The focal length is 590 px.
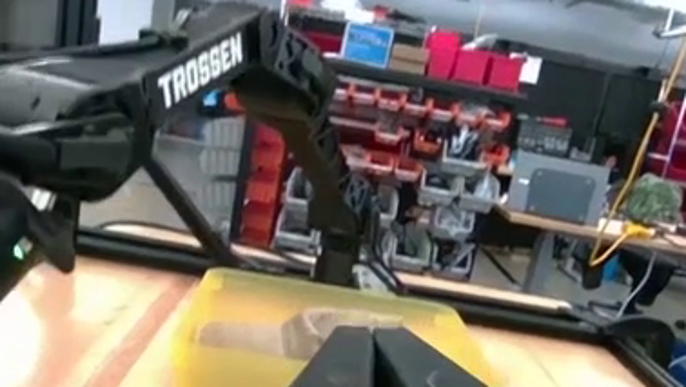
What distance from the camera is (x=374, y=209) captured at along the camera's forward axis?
0.804 metres

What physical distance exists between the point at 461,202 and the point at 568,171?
40.9 centimetres

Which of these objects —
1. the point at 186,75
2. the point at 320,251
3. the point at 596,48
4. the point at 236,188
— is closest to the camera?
the point at 186,75

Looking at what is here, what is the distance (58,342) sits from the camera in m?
0.497

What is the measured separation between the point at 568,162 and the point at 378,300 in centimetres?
181.9

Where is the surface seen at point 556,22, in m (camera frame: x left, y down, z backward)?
(-1.600, -1.276, -4.593)

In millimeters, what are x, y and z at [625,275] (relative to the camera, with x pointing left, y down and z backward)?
(-1609, 473, -3389)

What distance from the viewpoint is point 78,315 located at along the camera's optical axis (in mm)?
555

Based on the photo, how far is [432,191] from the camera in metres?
2.204

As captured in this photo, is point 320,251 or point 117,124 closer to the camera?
point 117,124

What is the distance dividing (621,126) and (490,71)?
203.4cm

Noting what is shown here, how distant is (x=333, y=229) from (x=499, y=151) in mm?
1700

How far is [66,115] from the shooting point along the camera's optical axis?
261 mm

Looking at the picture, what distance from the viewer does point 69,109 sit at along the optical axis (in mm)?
263

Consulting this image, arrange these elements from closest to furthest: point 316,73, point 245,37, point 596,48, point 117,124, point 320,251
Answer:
point 117,124
point 245,37
point 316,73
point 320,251
point 596,48

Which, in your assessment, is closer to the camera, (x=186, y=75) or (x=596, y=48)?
(x=186, y=75)

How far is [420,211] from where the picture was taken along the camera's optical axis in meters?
2.332

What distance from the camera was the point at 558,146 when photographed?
3646 millimetres

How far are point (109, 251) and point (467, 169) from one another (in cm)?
162.7

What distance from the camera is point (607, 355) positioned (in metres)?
0.721

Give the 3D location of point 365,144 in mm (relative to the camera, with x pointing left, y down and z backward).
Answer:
(-85, -188, -2332)

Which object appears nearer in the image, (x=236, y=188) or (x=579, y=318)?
(x=579, y=318)

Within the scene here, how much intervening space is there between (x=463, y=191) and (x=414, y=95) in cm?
41.2
